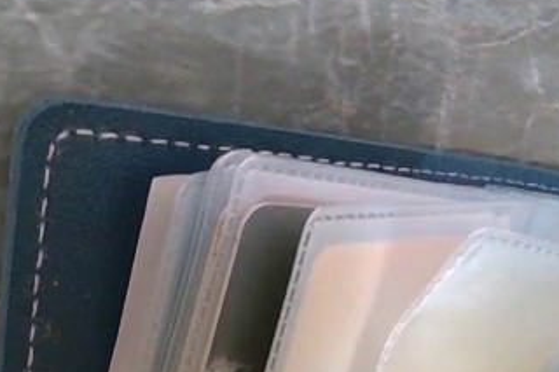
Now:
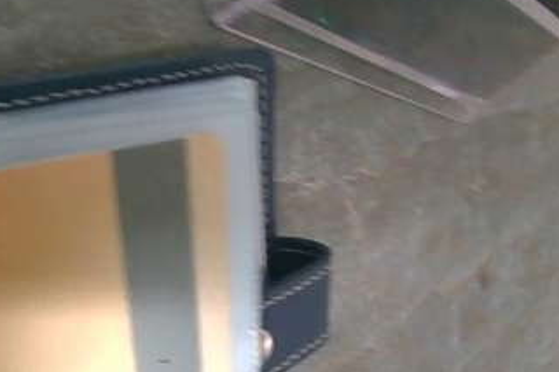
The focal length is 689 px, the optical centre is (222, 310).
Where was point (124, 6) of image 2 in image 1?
out of view
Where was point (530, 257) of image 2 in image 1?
out of view
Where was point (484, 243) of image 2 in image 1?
out of view
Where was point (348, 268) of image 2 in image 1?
out of view
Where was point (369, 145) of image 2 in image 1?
out of view
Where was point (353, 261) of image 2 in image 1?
out of view
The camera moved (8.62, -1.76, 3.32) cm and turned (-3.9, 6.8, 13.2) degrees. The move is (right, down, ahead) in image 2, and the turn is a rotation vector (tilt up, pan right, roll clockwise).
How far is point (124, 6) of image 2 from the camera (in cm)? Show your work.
Match in image 1: out of view, so can't triangulate
Estimated depth: about 11.6 cm
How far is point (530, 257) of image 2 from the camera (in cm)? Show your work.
Match in image 1: out of view, so can't triangulate
Estimated depth: about 26.6 cm
